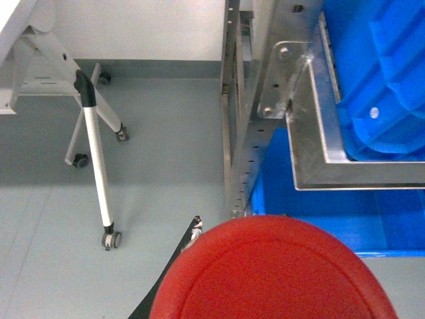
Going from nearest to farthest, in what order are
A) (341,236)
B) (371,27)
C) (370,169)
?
(371,27)
(370,169)
(341,236)

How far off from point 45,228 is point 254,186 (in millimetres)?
778

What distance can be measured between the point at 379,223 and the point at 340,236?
118mm

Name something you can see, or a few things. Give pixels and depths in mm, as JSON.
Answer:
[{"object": "red button", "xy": [272, 275], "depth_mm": 82}, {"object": "white wheeled table leg", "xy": [100, 172], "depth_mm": 818}]

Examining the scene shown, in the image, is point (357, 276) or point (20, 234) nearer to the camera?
point (357, 276)

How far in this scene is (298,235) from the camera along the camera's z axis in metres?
0.078

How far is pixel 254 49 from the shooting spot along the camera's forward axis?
0.325 m

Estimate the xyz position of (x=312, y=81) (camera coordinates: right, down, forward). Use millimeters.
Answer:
(102, -93, 285)

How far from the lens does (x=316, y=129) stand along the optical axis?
0.894ft

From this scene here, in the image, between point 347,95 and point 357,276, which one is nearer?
point 357,276

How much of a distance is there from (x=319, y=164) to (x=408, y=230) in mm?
626

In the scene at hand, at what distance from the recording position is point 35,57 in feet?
2.080

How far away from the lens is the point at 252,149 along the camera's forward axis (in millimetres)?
461

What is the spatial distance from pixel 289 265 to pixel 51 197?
112.1 centimetres

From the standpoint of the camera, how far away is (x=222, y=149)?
3.666 feet

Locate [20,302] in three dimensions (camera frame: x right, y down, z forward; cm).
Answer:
(-61.4, 41.7, 84.9)

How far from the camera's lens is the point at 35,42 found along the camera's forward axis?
0.567 metres

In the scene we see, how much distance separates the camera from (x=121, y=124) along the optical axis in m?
1.081
